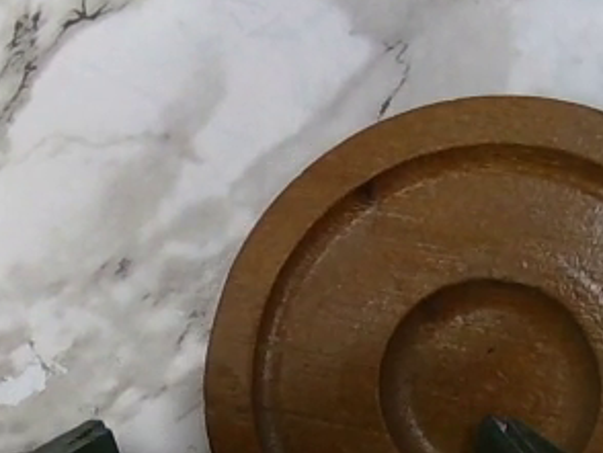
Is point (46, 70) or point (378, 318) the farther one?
point (46, 70)

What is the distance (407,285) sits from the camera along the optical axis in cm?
15.2

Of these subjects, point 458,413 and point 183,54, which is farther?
point 183,54

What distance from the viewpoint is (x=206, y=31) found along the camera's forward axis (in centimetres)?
17.9

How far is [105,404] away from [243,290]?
0.04 metres

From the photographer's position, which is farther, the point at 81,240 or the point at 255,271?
the point at 81,240

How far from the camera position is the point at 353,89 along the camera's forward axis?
169 mm

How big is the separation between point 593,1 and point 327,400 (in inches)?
3.64

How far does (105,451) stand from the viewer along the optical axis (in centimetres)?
13.7

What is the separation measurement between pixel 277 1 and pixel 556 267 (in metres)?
0.08

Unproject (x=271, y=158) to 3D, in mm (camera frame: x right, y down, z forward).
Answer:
(-6, -14, 171)

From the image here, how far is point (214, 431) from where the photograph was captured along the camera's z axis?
0.16 meters

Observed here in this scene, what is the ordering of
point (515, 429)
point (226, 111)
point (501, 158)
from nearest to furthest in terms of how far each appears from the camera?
point (515, 429)
point (501, 158)
point (226, 111)

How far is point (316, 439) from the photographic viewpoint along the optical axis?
15.2 cm

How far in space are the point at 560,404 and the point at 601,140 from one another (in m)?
0.05

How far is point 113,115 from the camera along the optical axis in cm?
18.2

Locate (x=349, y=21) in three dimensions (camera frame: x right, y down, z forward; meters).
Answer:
(0.010, -0.041, 0.171)

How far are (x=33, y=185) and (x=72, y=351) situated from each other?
38mm

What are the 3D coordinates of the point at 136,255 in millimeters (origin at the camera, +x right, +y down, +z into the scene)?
(-35, 7, 176)

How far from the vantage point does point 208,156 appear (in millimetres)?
175

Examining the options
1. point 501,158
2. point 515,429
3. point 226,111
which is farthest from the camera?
point 226,111

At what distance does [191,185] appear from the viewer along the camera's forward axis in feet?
0.57
